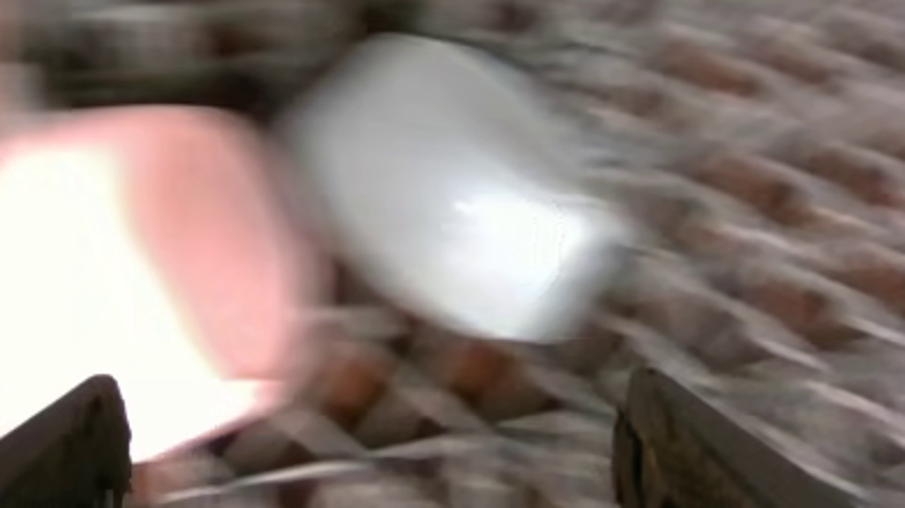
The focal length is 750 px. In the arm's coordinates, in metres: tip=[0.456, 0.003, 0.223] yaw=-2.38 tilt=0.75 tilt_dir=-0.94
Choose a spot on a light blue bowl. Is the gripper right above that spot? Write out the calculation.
Light blue bowl: at (451, 213)
Where the gripper would land: (296, 417)
Error right in the picture ≈ 0.043 m
Error up in the picture ≈ 0.061 m
Picture right, in the arm's axes = (cos(yaw), sin(yaw)) = (cos(-2.38), sin(-2.38)) = (-0.724, -0.690)
Picture up, in the arm's axes = (-sin(yaw), cos(yaw)) = (0.690, -0.724)
Move = error right × picture right + error up × picture up = 0.043 × (-0.724, -0.690) + 0.061 × (0.690, -0.724) = (0.011, -0.074) m
New position = tip + move = (0.456, 0.003) + (0.011, -0.074) = (0.467, -0.071) m
Length of the move = √(0.011² + (-0.074)²) = 0.075 m
Lined up (within 0.02 m)? 0.075 ≥ 0.02, so no
